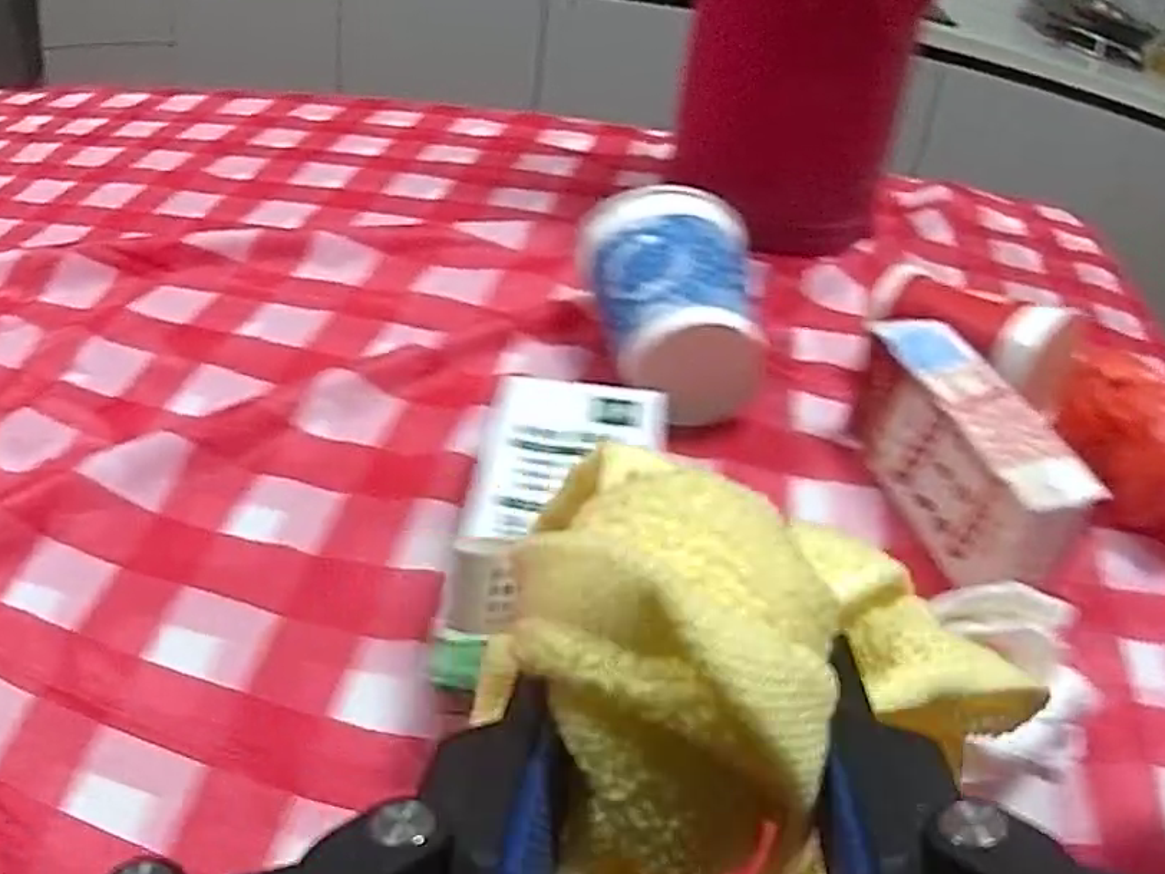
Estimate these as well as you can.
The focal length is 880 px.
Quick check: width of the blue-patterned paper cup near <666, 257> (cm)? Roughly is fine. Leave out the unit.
6
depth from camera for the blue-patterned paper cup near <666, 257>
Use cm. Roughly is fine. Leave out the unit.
33
